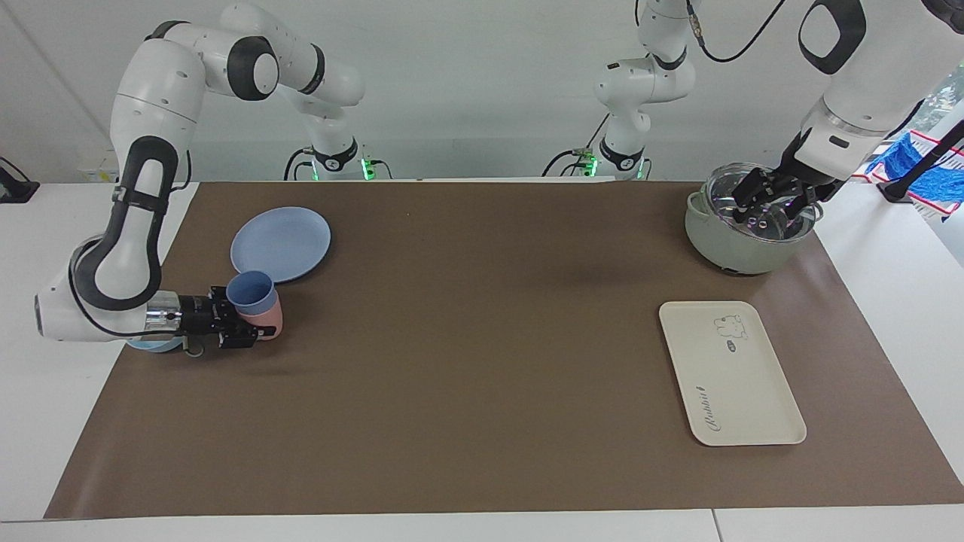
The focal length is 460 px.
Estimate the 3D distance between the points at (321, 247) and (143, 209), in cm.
43.9
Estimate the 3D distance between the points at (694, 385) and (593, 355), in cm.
20.3
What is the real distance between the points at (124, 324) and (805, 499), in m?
1.18
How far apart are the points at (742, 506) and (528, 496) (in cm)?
36.8
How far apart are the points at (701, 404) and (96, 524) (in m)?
1.08
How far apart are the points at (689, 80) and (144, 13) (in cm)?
162.2
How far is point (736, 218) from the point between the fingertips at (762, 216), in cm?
5.6
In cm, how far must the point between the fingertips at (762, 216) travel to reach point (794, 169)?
12.9
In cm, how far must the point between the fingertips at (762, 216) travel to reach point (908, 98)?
26.3
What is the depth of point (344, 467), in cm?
82.3
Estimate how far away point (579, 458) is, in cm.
84.0
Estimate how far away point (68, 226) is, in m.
1.13
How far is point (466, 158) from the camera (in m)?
1.98
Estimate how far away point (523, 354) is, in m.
0.96
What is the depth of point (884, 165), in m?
2.21
